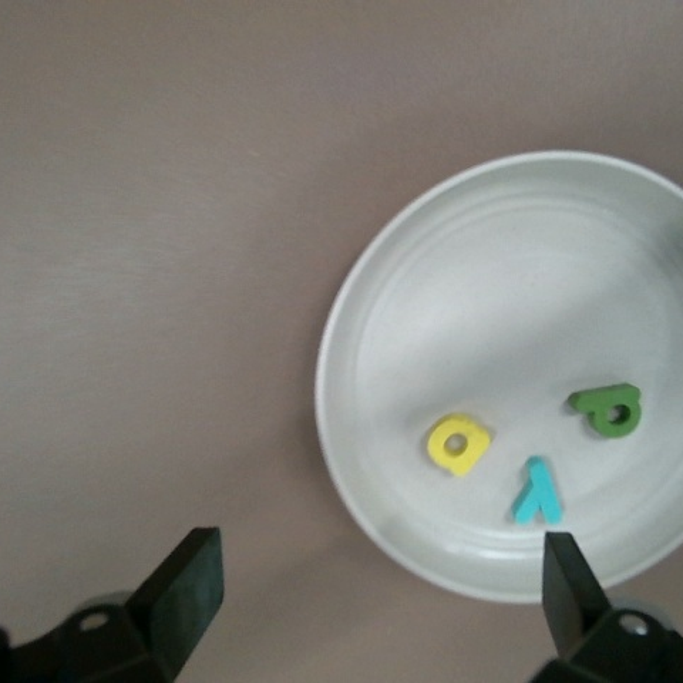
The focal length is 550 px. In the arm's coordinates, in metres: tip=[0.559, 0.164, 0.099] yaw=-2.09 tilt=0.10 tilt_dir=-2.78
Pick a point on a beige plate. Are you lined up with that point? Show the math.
Beige plate: pixel (534, 272)
Where the gripper would land: (383, 442)
Offset right in the picture ≈ 0.069 m
Offset up in the picture ≈ 0.074 m
Picture right, in the arm's axes = (cos(yaw), sin(yaw)) = (cos(-2.09), sin(-2.09)) = (-0.496, -0.868)
Picture up, in the arm's axes = (-sin(yaw), cos(yaw)) = (0.868, -0.496)
Move = offset right × picture right + offset up × picture up = 0.069 × (-0.496, -0.868) + 0.074 × (0.868, -0.496) = (0.030, -0.097) m
New position = tip + move = (0.559, 0.164) + (0.030, -0.097) = (0.589, 0.067) m
Distance to move = √(0.030² + (-0.097)²) = 0.102 m
Lined up (within 0.02 m)? 0.102 ≥ 0.02, so no
